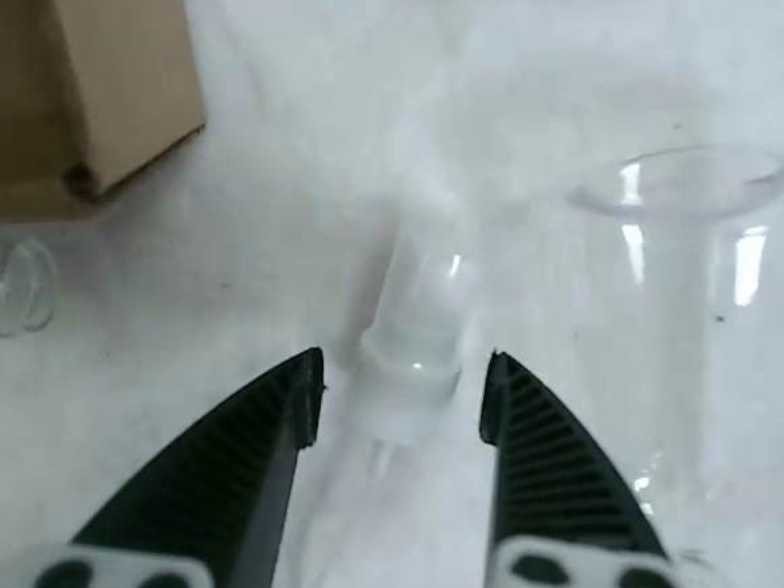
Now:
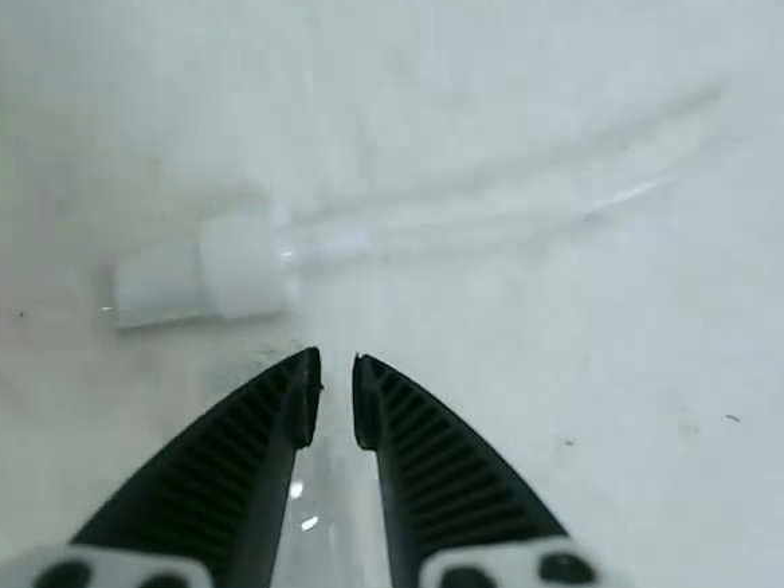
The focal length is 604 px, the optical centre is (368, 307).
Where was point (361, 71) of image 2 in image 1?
out of view
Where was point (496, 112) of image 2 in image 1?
out of view
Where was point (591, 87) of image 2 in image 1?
out of view
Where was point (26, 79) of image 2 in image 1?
out of view
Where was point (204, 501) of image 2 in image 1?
on the gripper
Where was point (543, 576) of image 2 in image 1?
on the gripper
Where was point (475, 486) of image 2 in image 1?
on the gripper
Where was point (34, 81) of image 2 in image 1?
out of view
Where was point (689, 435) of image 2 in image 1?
out of view
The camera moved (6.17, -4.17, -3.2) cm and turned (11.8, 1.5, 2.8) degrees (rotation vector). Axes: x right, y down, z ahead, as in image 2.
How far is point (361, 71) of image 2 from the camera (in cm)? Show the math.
Same point in image 1: out of view, so can't triangulate
Estimated depth ≈ 13.9 cm
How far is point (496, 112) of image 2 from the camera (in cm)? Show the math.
Same point in image 1: out of view, so can't triangulate
Estimated depth ≈ 13.9 cm
